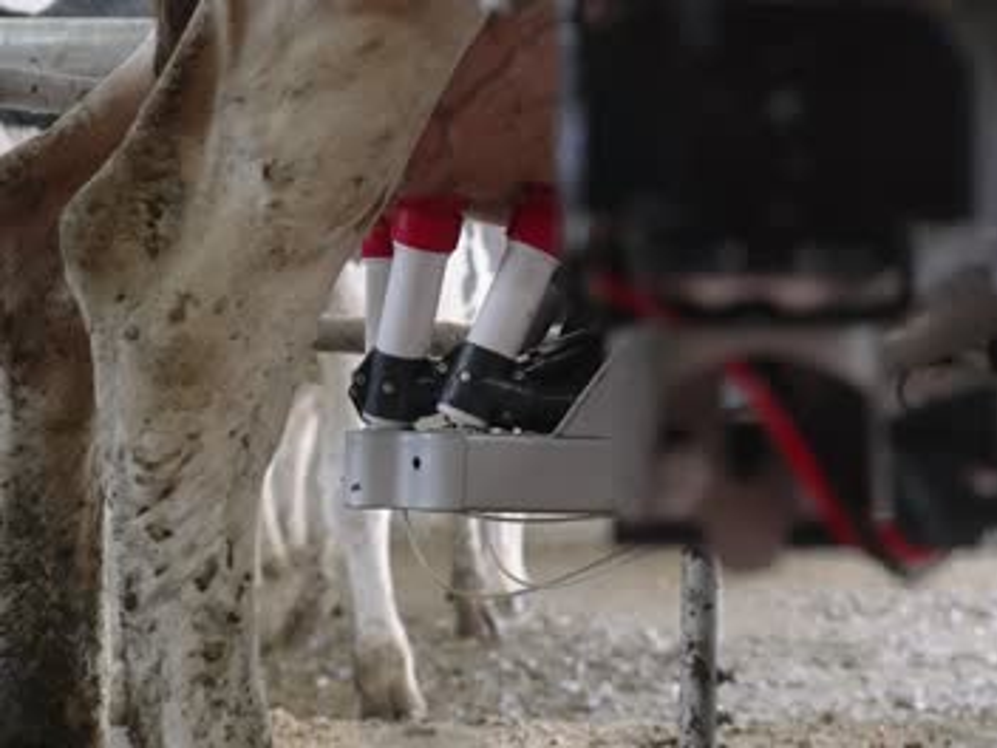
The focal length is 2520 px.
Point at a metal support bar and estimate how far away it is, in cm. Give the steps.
Position in the image: (352, 335)
Edge pixels: (318, 335), (463, 338)
Size in the image = √((463 - 318)² + (338 - 335)²) = 145 px
Actual size ≈ 18.6 cm
Distance = focal length × actual size / size in the image = 2520 × 18.6 / 145 = 323.3 cm
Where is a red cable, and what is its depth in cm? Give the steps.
Position in the image: (780, 437)
Edge pixels: (599, 276), (916, 565)
Size in the image = √((916 - 599)² + (565 - 276)²) = 429 px
Actual size ≈ 27.8 cm
Distance = focal length × actual size / size in the image = 2520 × 27.8 / 429 = 163.3 cm
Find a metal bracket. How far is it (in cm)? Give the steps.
Position in the image: (491, 463)
Edge pixels: (346, 483), (610, 446)
Size in the image = √((610 - 346)² + (483 - 446)²) = 267 px
Actual size ≈ 23.6 cm
Distance = focal length × actual size / size in the image = 2520 × 23.6 / 267 = 222.7 cm
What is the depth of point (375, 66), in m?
2.110
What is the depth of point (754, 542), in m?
1.651
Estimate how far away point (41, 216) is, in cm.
263.5
